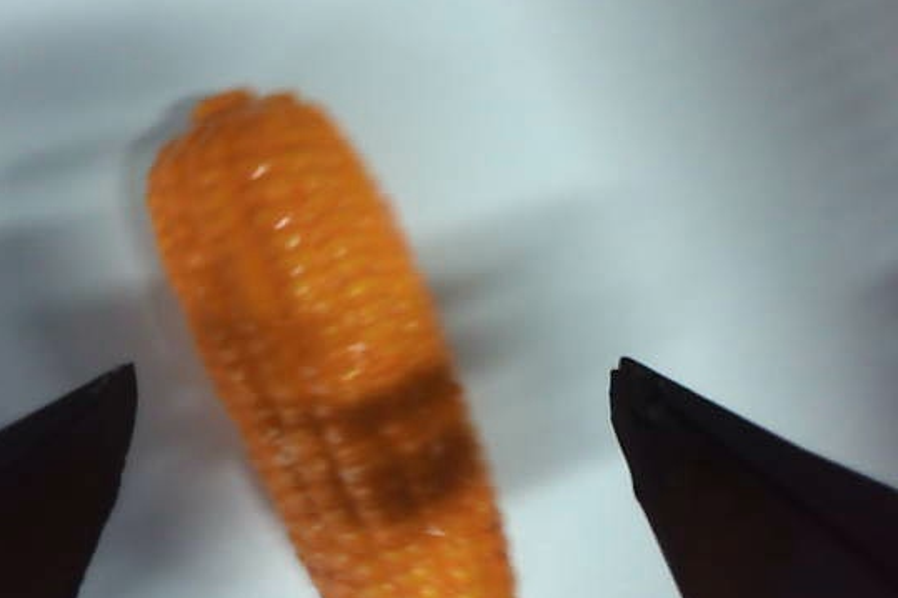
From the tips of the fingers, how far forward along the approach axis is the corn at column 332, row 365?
Roughly 2.0 cm
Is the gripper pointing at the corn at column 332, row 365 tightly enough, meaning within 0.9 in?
Yes
